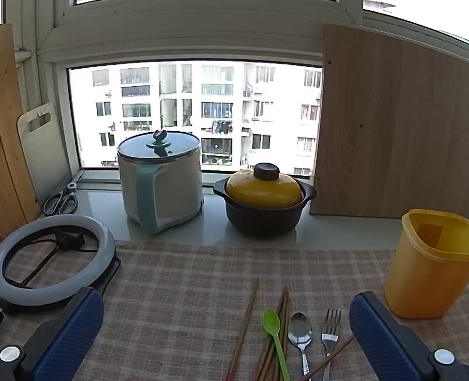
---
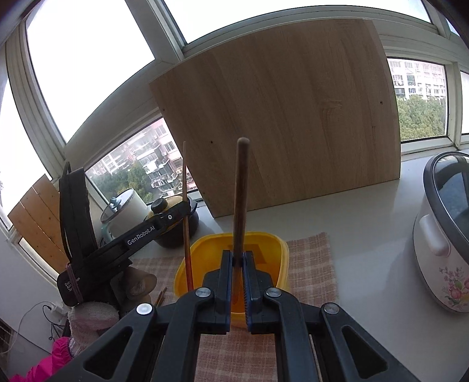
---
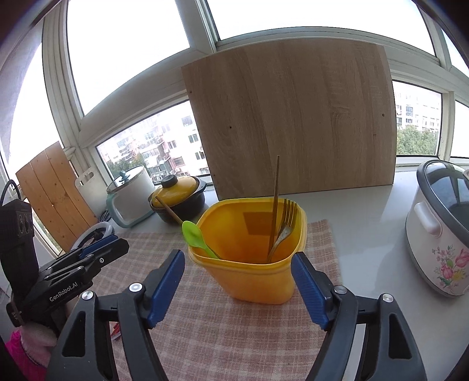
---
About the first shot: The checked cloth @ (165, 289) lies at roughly 16.9 inches from the camera.
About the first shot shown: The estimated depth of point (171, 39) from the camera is 21.6 inches.
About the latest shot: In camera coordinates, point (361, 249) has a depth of 11.1 inches.
